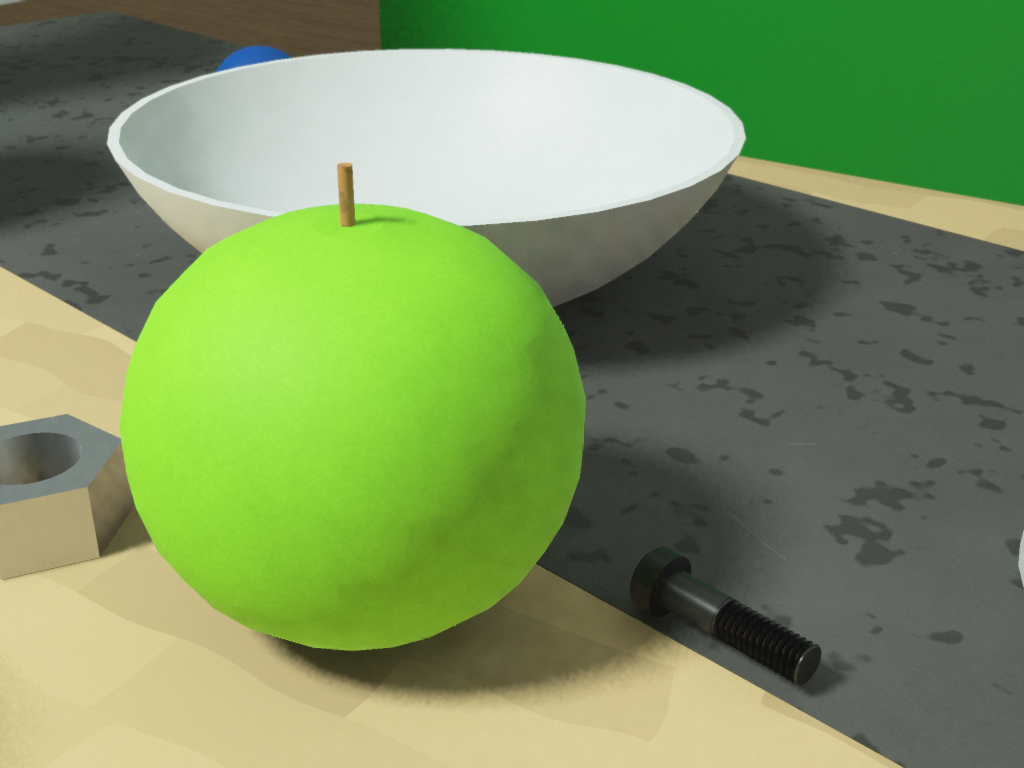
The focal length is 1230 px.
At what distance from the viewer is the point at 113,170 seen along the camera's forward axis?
1.531 ft

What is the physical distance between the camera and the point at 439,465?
0.184 m

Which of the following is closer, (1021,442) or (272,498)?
(272,498)

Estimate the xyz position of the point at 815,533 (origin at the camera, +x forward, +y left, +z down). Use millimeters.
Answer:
(257, -64, 31)

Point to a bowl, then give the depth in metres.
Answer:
[441, 151], 0.432 metres

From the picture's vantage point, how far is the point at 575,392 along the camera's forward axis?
0.683ft

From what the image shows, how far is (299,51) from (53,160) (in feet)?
14.102

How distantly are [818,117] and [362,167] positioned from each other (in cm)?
50.3

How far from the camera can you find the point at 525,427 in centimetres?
19.2

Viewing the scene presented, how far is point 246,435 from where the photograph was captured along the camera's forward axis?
0.181 meters

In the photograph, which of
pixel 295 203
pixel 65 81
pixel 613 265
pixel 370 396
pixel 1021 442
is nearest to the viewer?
pixel 370 396

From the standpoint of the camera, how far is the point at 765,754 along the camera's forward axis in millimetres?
201

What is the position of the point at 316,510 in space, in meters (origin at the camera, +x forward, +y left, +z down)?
(0.181, 0.029, 0.019)

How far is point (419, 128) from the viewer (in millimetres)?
434

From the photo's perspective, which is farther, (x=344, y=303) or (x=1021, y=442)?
(x=1021, y=442)

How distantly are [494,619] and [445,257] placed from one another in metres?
0.073

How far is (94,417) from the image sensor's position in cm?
29.8

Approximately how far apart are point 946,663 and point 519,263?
13.2 cm
